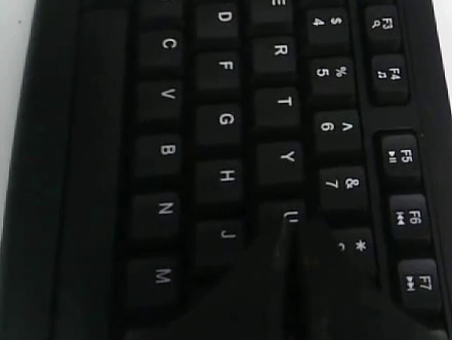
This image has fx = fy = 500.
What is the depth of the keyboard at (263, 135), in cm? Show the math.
Actual size ≈ 14.4 cm
Edge pixels: (12, 160), (450, 117)
Size in the image = √((450 - 12)² + (160 - 117)²) = 440 px
Distance from the camera = focal length · actual size / size in the image = 500 · 14.4 / 440 = 16.4 cm
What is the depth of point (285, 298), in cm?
9.0
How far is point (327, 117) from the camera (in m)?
0.164
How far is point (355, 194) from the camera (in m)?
0.155
